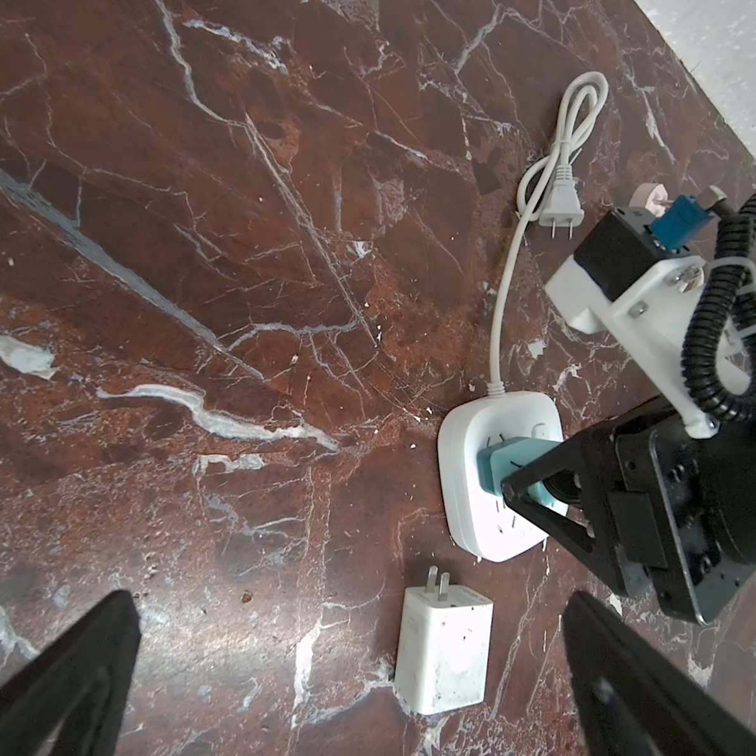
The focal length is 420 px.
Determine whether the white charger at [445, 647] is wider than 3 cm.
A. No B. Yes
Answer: B. Yes
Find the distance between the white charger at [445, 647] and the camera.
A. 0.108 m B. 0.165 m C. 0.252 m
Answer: C. 0.252 m
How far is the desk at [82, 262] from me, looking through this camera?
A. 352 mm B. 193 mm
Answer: B. 193 mm
